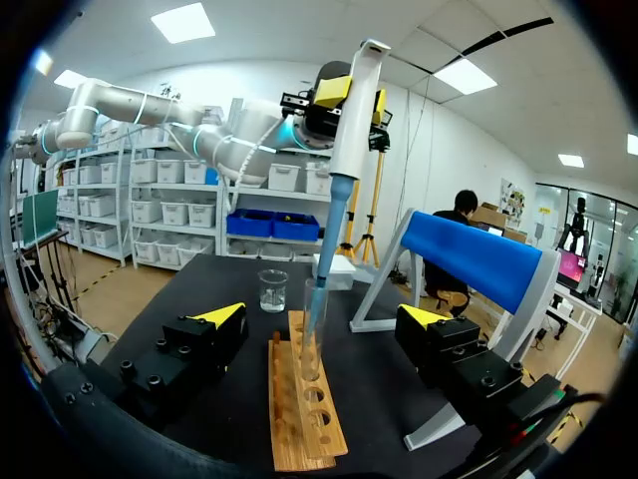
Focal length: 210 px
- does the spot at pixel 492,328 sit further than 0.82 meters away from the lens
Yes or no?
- yes
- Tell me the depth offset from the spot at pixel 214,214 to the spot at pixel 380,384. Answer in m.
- Just about -1.7 meters.
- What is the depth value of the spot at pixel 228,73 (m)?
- The spot at pixel 228,73 sits about 1.8 meters away.
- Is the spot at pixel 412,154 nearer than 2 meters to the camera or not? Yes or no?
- no
